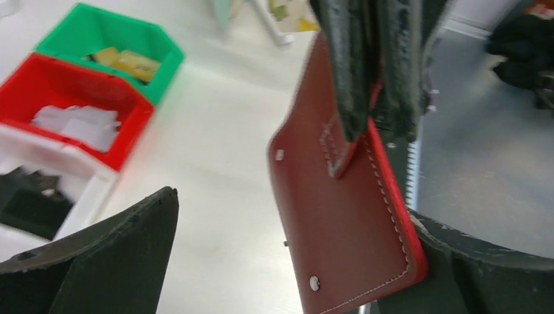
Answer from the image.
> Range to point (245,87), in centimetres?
57.4 centimetres
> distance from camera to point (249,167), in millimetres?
502 millimetres
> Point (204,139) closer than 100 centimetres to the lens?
yep
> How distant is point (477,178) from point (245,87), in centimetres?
43.7 centimetres
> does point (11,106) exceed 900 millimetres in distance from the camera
nope
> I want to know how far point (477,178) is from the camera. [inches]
22.1 inches
